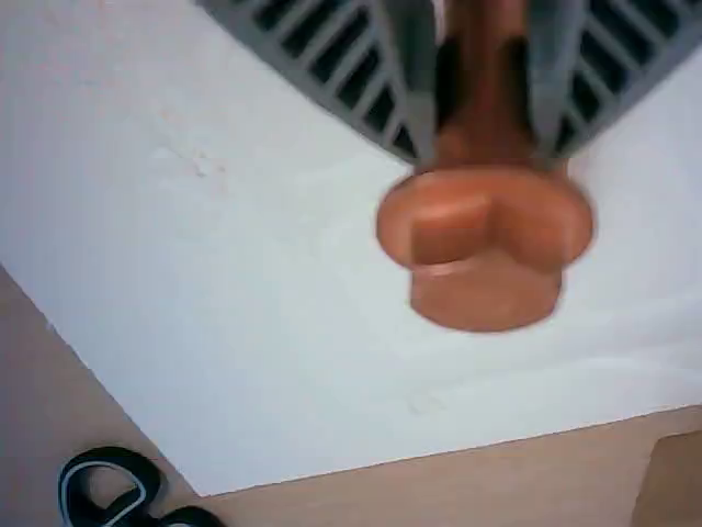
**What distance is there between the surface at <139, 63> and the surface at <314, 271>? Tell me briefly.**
Approximately 10.9 centimetres.

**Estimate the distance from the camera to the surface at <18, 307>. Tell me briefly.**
Somewhere near 23.3 centimetres.

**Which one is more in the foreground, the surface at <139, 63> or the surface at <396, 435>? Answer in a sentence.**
The surface at <139, 63> is closer to the camera.

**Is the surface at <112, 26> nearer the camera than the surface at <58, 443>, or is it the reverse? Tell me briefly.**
The surface at <112, 26>, by the look of it.

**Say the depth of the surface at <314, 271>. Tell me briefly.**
Close to 22.5 centimetres.

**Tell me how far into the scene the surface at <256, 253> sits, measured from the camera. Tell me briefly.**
22.5 centimetres or so.

